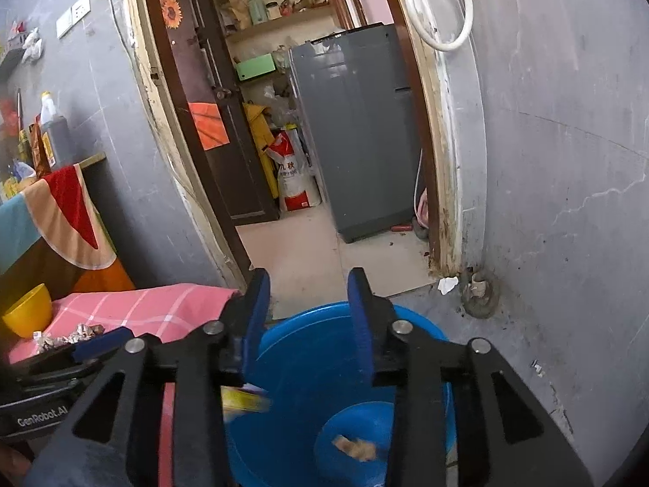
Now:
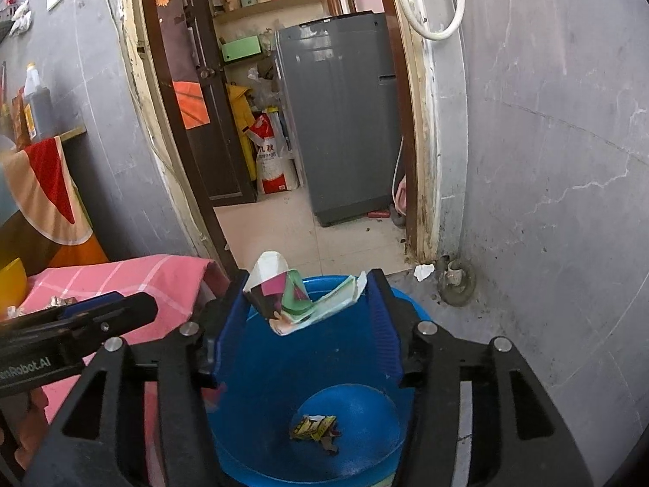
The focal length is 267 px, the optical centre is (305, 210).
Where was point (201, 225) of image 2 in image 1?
[224, 247]
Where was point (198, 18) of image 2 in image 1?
[210, 39]
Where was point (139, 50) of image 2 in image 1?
[153, 76]
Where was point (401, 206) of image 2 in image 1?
[423, 219]
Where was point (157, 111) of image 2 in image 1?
[175, 136]
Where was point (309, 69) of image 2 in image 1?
[324, 86]
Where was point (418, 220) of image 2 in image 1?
[441, 233]
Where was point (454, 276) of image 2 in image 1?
[478, 288]
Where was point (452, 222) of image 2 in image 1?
[474, 235]
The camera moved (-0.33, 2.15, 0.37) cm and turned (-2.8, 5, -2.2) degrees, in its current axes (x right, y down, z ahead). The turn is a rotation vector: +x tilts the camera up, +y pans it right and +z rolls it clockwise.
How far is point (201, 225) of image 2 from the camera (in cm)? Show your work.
Match in image 1: (224, 247)
Lens distortion: too large to triangulate
Estimated depth ~ 76.6 cm
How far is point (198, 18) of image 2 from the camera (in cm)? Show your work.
Match in image 1: (210, 39)
Lens distortion: too large to triangulate
Estimated depth ~ 108.4 cm
